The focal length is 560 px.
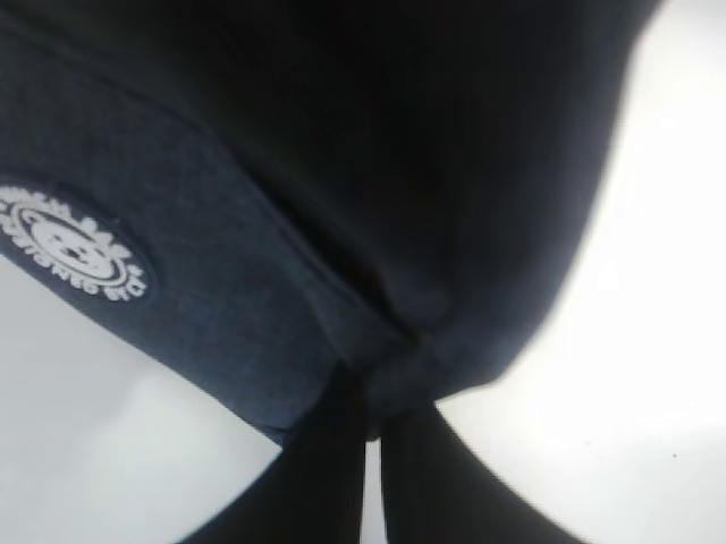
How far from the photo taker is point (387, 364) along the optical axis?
0.368 feet

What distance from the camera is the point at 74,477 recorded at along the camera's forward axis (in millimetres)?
213

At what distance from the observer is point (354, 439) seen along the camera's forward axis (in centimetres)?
8.6

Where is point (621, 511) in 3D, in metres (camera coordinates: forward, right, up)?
(0.240, 0.110, -0.110)

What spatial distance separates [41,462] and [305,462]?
18.0 cm

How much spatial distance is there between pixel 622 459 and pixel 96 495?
21.4 centimetres

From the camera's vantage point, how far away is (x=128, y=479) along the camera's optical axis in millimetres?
216

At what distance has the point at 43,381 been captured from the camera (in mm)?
217

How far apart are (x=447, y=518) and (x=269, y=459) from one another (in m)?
0.177

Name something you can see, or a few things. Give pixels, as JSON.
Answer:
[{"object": "bag", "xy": [339, 169]}]

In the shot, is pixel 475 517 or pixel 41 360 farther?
pixel 41 360

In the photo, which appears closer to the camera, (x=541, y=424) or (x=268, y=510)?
(x=268, y=510)

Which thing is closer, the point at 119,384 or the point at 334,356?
the point at 334,356

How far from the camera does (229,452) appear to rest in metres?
0.225

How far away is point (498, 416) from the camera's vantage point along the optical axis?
0.237m

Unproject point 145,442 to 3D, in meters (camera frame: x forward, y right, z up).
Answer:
(0.220, -0.085, -0.074)

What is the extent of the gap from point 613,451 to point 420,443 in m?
0.195

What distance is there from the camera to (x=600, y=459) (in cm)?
24.1
